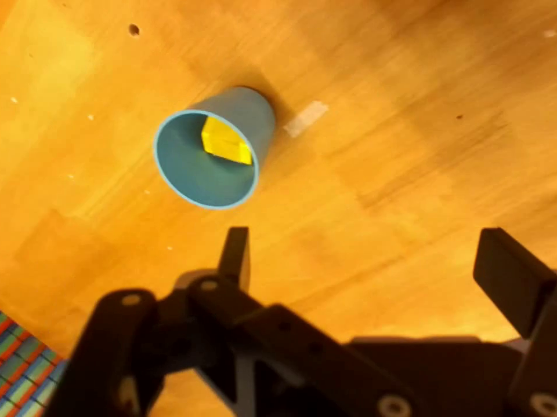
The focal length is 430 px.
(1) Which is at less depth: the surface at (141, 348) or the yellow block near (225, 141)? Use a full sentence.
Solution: Comparing the surface at (141, 348) with the yellow block near (225, 141), the nearer to the camera is the surface at (141, 348).
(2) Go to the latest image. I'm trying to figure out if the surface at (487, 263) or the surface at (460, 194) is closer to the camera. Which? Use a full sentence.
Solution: Between the surface at (487, 263) and the surface at (460, 194), the one closer to the camera is the surface at (487, 263).
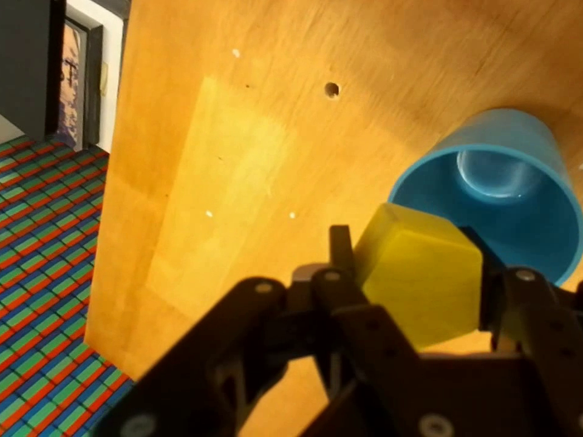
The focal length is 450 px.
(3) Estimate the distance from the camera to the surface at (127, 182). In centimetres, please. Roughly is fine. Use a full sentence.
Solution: Along the camera's viewing axis, the surface at (127, 182) is 43 cm out.
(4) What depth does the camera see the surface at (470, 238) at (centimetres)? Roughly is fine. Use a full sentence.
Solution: The camera sees the surface at (470, 238) at a depth of 15 cm.
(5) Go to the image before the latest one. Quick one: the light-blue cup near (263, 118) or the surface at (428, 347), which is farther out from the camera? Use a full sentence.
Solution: Looking at the surface at (428, 347) and the light-blue cup near (263, 118), the one further back is the light-blue cup near (263, 118).
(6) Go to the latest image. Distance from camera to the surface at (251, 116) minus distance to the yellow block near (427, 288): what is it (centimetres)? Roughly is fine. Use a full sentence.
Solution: The difference in camera distance, the surface at (251, 116) minus the yellow block near (427, 288), is 19 cm.
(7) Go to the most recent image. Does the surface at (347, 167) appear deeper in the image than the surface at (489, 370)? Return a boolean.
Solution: True
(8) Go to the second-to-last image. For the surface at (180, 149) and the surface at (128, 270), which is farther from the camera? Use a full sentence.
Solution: Of the surface at (180, 149) and the surface at (128, 270), the more distant from the viewpoint is the surface at (128, 270).
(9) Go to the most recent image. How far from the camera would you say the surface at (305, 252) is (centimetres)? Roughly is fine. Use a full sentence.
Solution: The surface at (305, 252) appears at a camera distance of 36 cm.
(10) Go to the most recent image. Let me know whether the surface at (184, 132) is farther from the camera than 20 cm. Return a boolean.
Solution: True
